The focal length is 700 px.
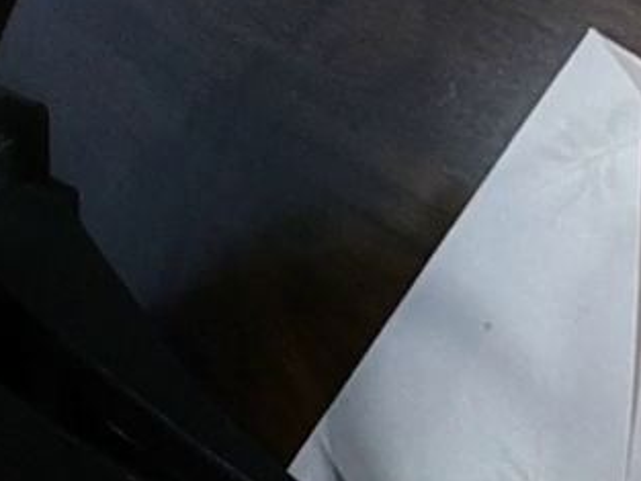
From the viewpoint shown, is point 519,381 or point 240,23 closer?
point 519,381

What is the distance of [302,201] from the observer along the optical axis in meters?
0.135

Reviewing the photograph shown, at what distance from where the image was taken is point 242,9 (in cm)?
16.4

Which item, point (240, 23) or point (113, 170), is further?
point (113, 170)

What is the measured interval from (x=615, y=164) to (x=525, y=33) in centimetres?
3.1

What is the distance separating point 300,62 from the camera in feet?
0.477

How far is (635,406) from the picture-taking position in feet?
0.277

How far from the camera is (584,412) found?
8.9 cm

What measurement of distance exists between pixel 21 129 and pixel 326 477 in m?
0.087

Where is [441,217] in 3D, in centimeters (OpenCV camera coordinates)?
(2.0, -0.4, 11.3)

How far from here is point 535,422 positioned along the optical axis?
9.3 cm

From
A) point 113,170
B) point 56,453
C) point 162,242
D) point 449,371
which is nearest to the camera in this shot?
point 56,453

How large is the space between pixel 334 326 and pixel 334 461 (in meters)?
0.024

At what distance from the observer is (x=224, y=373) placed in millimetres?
140

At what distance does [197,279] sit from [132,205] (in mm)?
37

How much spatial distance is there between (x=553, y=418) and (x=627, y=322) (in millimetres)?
17

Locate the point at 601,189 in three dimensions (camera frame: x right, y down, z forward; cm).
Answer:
(4.0, -0.8, 9.4)

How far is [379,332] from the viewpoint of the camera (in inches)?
4.50

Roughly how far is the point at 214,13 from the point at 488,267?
107 millimetres

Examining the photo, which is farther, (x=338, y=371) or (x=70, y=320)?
(x=338, y=371)

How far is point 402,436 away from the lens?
10.8cm

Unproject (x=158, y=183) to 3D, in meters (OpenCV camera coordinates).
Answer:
(-0.040, -0.014, 0.169)

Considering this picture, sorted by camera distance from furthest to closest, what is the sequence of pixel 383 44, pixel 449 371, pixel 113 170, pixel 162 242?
pixel 113 170
pixel 162 242
pixel 383 44
pixel 449 371
